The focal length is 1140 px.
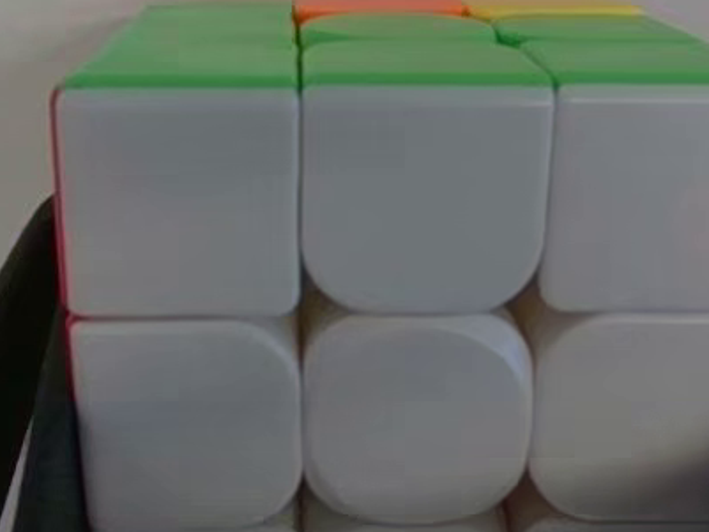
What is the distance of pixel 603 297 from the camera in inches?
3.88

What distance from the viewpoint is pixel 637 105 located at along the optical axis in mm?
93

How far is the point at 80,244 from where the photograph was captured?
95mm

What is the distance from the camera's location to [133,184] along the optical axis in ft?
0.304

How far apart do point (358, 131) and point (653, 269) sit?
2.8 centimetres

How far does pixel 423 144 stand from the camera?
0.093 m

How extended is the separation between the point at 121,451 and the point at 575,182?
46 mm

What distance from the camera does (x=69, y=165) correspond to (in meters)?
0.092

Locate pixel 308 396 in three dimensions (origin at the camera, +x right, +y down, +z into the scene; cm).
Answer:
(-0.4, 1.1, 10.0)

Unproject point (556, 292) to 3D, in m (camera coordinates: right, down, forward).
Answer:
(0.017, 0.002, 0.098)

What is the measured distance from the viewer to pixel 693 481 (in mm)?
105

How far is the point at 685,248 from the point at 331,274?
1.18 inches

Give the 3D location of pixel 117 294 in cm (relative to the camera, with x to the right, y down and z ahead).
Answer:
(-2.0, 0.2, 9.6)

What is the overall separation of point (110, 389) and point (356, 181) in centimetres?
2.8

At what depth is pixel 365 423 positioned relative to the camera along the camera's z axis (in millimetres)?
101

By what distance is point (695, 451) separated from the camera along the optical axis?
0.104 m

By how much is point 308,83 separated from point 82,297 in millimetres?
26
